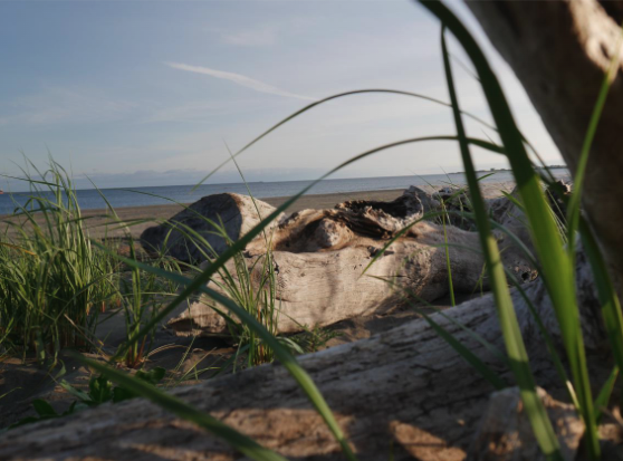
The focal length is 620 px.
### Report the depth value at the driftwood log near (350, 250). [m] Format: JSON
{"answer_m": 2.51}

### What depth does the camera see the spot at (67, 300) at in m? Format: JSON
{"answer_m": 2.05}

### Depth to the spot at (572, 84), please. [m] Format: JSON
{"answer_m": 0.94}

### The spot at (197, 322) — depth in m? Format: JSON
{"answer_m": 2.12}

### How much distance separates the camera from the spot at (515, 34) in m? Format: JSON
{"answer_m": 0.93}

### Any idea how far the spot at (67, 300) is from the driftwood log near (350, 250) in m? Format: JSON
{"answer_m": 1.08}

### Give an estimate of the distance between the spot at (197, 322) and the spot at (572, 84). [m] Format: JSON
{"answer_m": 1.51}

